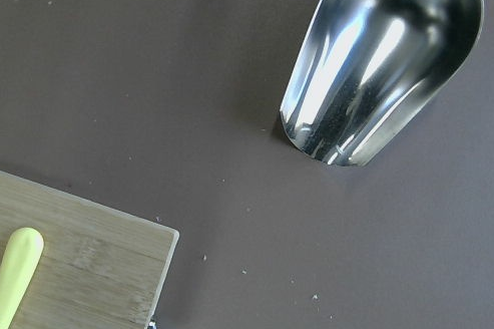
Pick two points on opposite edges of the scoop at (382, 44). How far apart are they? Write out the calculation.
Real span ~ 9.5 cm
Edges: (317, 4), (445, 83)
Apparent span = sqrt((445 - 317)**2 + (83 - 4)**2) = 150 px
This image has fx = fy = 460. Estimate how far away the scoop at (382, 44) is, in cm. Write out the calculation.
Distance from the camera = focal length * real span / apparent span = 460 * 9.5 / 150 = 29.1 cm
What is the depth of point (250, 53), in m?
0.325
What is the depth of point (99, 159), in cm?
32.6
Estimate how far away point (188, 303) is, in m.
0.323
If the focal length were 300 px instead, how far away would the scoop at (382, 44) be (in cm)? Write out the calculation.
Distance from the camera = focal length * real span / apparent span = 300 * 9.5 / 150 = 19.0 cm
